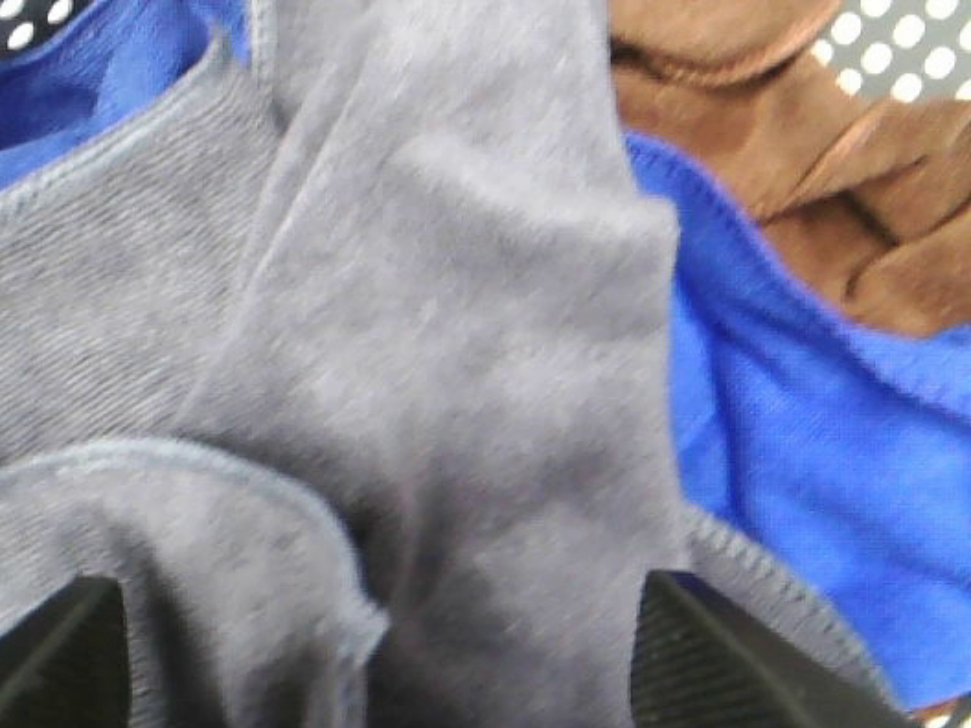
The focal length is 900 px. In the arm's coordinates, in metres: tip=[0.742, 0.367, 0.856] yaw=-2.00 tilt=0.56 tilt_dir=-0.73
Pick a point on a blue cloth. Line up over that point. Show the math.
Blue cloth: at (821, 431)
Where the gripper would land: (326, 616)
Offset right in the picture: about 0.113 m
Offset up in the picture: about 0.040 m
Picture right, in the arm's axes = (cos(yaw), sin(yaw)) = (cos(-2.00), sin(-2.00)) = (-0.416, -0.909)
Picture up, in the arm's axes = (-sin(yaw), cos(yaw)) = (0.909, -0.416)
Move = offset right * picture right + offset up * picture up = 0.113 * (-0.416, -0.909) + 0.040 * (0.909, -0.416) = (-0.011, -0.119) m
Target = tip + move = (0.742, 0.367) + (-0.011, -0.119) = (0.731, 0.248) m
Distance to move = sqrt((-0.011)^2 + (-0.119)^2) = 0.120 m
Lined up already (within 0.02 m)? 0.120 >= 0.02, so no
